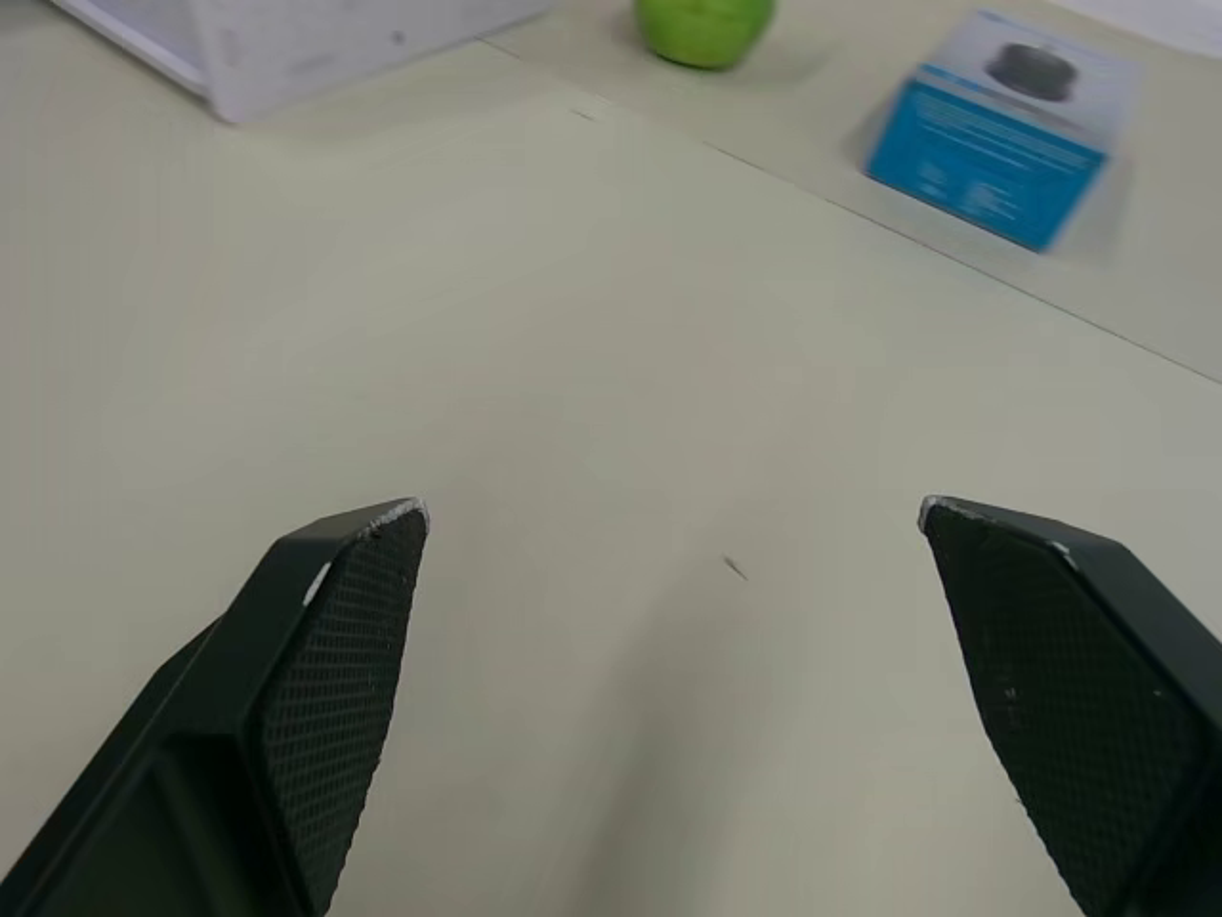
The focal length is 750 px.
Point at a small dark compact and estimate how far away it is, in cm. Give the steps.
Position in the image: (1033, 71)
Edge pixels: (995, 58), (1071, 83)
Span in the image = sqrt((1071 - 995)^2 + (83 - 58)^2) = 80 px
Real span: about 3.3 cm
Depth = focal length * real span / span in the image = 750 * 3.3 / 80 = 30.9 cm
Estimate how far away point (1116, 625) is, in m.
0.065
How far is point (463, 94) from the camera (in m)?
0.315
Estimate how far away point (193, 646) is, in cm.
6.8
